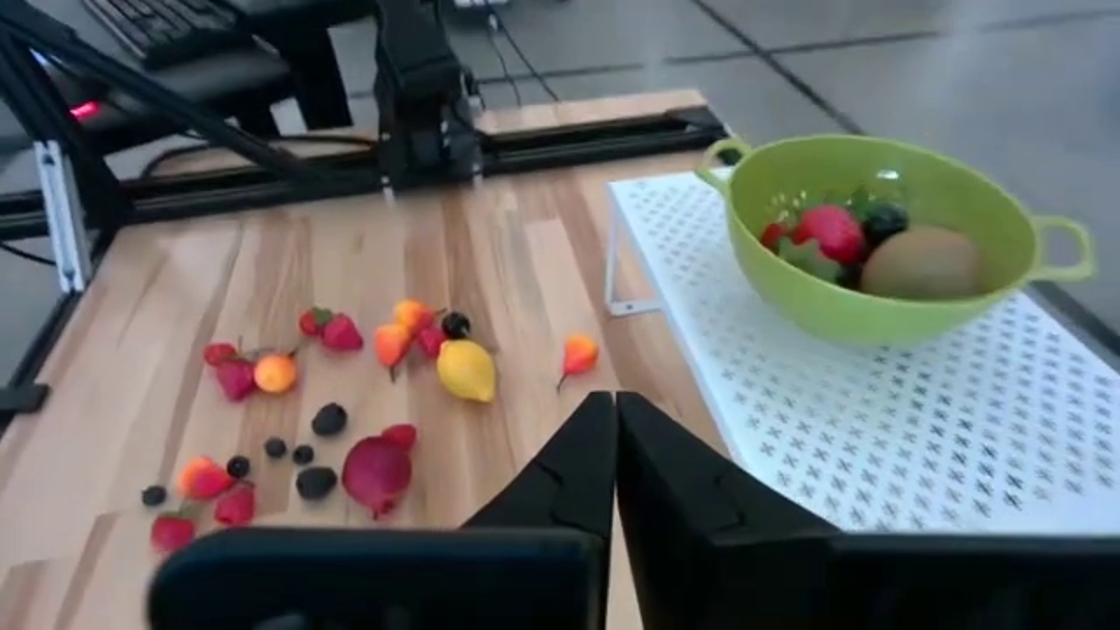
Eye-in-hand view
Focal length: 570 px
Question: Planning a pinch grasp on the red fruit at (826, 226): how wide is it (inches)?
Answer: 1.4 in

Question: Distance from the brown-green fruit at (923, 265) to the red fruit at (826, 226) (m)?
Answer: 0.048 m

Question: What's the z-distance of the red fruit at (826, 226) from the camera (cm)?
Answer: 29.7 cm

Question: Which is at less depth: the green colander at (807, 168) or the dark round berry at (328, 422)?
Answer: the green colander

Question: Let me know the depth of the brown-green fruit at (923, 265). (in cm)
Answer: 27.2 cm

